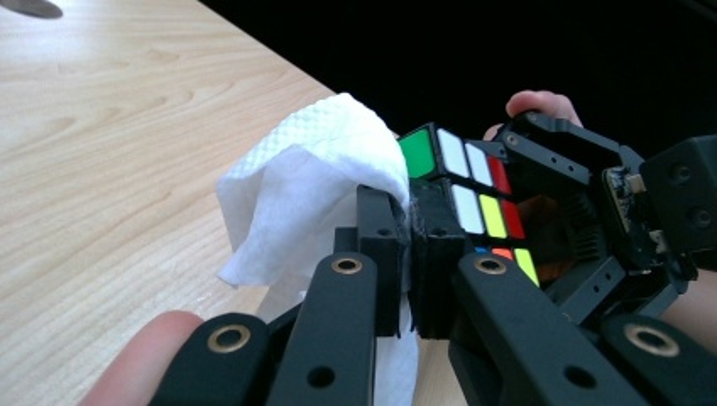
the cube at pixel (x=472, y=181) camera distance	14.1 cm.
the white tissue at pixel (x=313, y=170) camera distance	11.1 cm.
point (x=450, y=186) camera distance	12.3 cm.
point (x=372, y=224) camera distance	8.5 cm.
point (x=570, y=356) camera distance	5.1 cm.
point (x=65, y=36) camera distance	33.4 cm.
